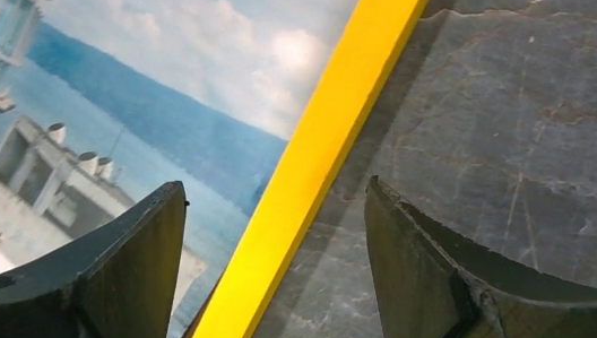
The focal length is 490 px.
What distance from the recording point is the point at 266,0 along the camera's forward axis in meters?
0.21

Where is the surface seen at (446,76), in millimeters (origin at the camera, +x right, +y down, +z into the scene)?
(58, -37, 194)

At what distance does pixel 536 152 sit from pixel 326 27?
0.316 ft

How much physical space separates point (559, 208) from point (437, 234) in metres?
0.11

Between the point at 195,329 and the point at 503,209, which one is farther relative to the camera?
the point at 195,329

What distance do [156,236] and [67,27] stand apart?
0.19m

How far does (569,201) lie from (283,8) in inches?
5.40

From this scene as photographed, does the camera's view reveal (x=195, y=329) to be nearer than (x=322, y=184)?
No

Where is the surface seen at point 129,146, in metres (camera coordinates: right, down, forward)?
(-0.086, -0.012, 0.246)

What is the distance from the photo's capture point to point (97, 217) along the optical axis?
0.26 metres

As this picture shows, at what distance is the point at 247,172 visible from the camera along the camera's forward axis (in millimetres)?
225

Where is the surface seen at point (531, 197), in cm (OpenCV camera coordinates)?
(8.8, 1.0, 18.9)

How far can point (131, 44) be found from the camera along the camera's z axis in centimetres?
23.8

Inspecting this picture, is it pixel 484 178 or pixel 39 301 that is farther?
pixel 484 178

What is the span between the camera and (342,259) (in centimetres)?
21.8

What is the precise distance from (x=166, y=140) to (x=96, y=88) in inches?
2.00

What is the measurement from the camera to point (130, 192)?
248 millimetres

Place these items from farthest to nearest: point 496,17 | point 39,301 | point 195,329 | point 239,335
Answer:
point 195,329, point 239,335, point 496,17, point 39,301

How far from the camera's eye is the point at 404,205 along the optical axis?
0.400 ft

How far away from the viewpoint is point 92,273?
7.9 cm

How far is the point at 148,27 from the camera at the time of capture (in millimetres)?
234

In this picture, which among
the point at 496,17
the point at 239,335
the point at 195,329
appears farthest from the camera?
the point at 195,329
